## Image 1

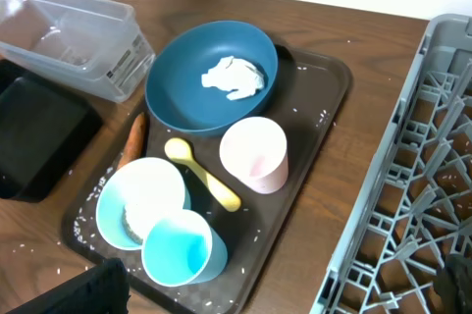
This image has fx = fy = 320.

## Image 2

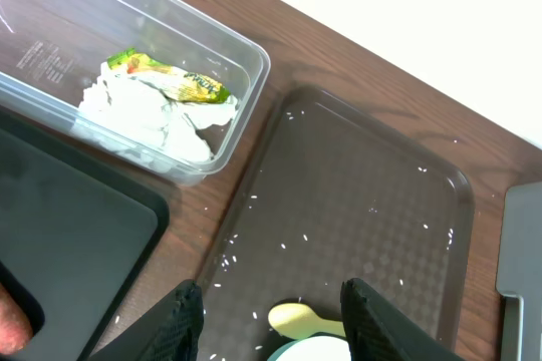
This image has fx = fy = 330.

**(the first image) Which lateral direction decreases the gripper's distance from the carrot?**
left

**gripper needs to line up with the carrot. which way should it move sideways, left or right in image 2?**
left

